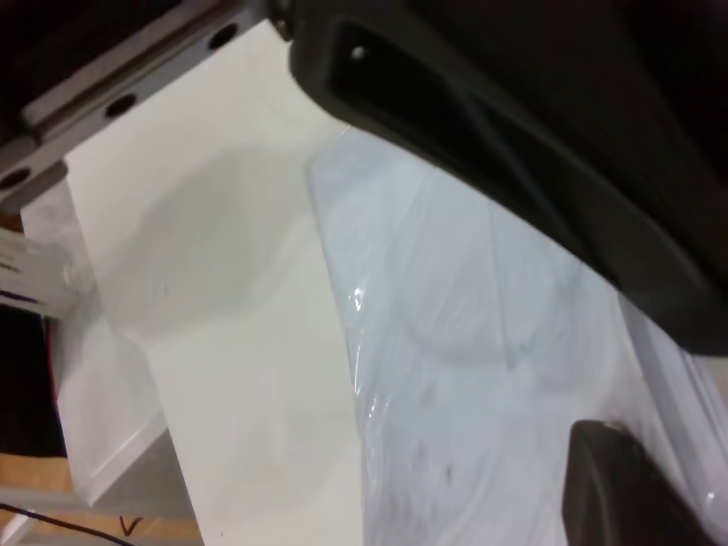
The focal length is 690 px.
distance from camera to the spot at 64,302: 1137mm
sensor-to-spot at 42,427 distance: 1109mm
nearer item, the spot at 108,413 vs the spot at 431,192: The spot at 431,192
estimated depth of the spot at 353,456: 328mm
